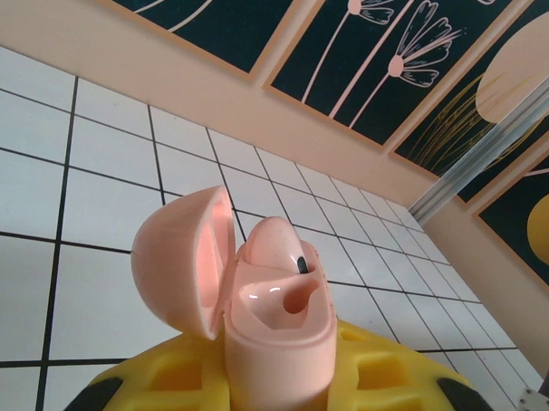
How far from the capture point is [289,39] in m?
0.544

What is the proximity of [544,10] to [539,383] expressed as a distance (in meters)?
0.667

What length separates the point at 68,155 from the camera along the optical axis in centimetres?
36.0

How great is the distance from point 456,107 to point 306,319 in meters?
0.825

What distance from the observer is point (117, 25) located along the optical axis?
0.456 m

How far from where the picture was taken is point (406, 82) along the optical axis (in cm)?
67.3

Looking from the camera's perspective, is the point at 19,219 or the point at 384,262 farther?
the point at 384,262

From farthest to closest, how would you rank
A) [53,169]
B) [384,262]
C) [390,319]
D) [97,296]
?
[384,262], [390,319], [53,169], [97,296]

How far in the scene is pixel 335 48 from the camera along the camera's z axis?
1.897ft

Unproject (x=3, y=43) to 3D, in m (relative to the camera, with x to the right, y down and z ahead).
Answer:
(-0.332, -0.198, 0.430)

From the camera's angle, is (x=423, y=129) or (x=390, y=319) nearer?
(x=390, y=319)

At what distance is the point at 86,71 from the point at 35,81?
0.077 m

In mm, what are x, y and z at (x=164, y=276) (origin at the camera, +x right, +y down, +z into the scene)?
(-21, 14, 68)

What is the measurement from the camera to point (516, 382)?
1.893 feet

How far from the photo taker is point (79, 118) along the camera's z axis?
16.35 inches

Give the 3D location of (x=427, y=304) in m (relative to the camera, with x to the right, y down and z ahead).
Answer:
(0.253, 0.165, 0.594)

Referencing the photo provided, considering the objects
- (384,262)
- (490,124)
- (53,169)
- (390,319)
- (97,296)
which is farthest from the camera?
(490,124)

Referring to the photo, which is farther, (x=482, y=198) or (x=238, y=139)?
(x=482, y=198)

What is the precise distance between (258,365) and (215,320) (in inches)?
0.53

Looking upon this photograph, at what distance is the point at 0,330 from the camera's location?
8.45 inches

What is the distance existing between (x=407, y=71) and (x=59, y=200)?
1.979 ft

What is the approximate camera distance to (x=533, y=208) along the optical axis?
30.86 inches

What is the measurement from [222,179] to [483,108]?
2.061 ft
